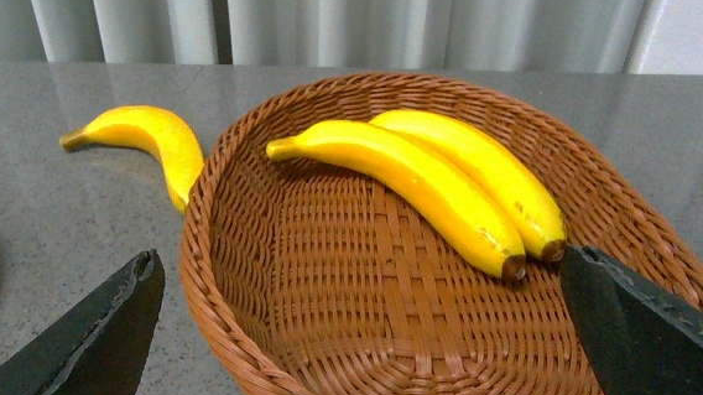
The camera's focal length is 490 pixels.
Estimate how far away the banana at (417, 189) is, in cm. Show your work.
Actual size ≈ 16.9 cm
Edge pixels: (305, 130), (523, 245)
Size in the image = sqrt((523 - 305)^2 + (245 - 130)^2) = 246 px
Depth = focal length * actual size / size in the image = 490 * 16.9 / 246 = 33.7 cm
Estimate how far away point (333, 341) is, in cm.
25.8
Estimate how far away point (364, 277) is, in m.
0.30
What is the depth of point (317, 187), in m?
0.38
